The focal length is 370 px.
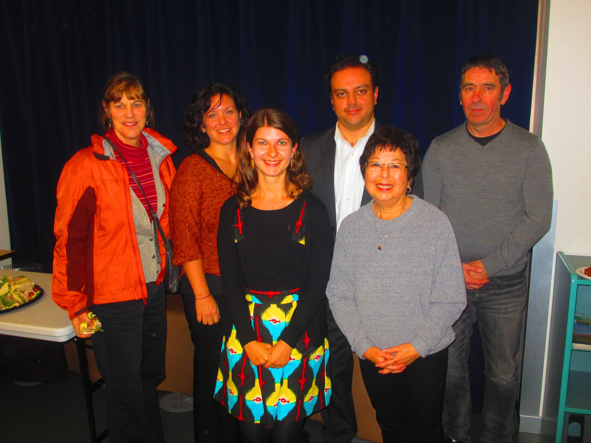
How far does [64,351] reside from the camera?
2.77m

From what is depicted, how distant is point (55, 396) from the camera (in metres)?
2.54

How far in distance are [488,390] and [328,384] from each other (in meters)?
0.95

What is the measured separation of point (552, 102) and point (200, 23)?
90.1 inches

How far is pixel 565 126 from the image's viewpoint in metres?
1.89

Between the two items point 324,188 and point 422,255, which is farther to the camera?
point 324,188

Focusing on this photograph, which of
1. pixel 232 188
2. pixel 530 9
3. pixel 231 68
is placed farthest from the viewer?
pixel 231 68

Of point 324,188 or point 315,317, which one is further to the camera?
point 324,188

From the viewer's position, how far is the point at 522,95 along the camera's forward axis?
2045mm

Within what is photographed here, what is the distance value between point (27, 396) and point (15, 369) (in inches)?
9.0

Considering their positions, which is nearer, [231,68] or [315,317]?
[315,317]

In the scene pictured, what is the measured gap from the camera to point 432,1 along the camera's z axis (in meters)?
2.12

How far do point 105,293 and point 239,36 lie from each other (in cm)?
195

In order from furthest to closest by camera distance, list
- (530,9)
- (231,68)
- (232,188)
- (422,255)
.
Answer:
(231,68)
(530,9)
(232,188)
(422,255)

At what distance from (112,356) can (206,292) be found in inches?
19.7

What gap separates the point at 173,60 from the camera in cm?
284

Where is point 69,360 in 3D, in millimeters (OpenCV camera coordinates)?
(-1696, 1041, 2789)

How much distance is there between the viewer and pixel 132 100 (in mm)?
1643

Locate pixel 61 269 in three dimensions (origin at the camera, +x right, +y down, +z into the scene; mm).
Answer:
(-972, 198, 1541)

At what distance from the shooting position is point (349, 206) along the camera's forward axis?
1796mm

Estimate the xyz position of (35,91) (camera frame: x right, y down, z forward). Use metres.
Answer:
(-2.37, -1.19, 3.38)

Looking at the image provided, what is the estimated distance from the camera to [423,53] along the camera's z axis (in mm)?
2176

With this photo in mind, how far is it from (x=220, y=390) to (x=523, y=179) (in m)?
1.60
